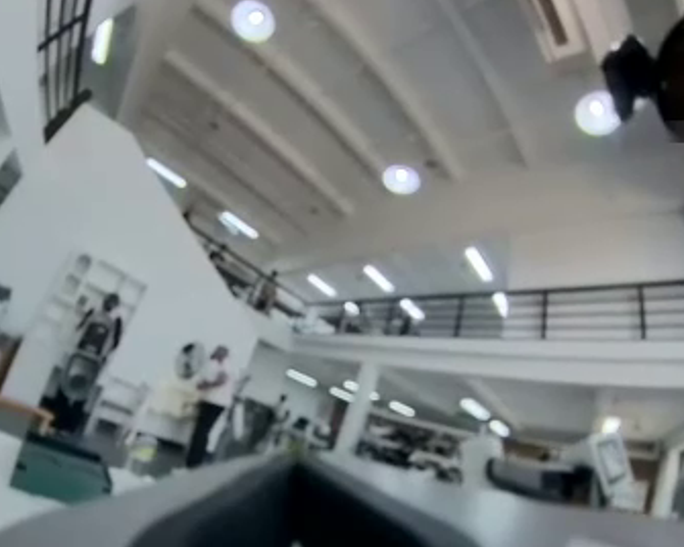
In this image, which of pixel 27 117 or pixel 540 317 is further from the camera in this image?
pixel 540 317

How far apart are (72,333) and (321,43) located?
5540mm

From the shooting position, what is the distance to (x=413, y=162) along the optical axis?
6222 millimetres

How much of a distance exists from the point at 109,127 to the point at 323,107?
364.6 centimetres

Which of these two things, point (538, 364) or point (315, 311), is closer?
point (538, 364)

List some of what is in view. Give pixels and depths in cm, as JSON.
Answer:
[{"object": "box", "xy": [66, 470], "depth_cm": 44.5}]

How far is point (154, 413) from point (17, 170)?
137.64 inches

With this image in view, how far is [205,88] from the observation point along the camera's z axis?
207.22 inches

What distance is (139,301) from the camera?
10.585 feet

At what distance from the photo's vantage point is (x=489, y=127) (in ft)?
16.192

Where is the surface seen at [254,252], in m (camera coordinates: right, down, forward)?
(-2.758, -0.709, 9.447)

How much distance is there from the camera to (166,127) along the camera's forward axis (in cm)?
643.1

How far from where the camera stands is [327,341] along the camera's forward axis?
6.025 meters

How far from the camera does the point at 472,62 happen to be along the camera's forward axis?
4.072 m

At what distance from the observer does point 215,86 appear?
540.0 centimetres

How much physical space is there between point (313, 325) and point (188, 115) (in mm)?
5764

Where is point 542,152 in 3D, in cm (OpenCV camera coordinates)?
(338.7, -205.1, 473.5)

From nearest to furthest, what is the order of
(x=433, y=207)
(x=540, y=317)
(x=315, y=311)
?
(x=540, y=317) < (x=433, y=207) < (x=315, y=311)
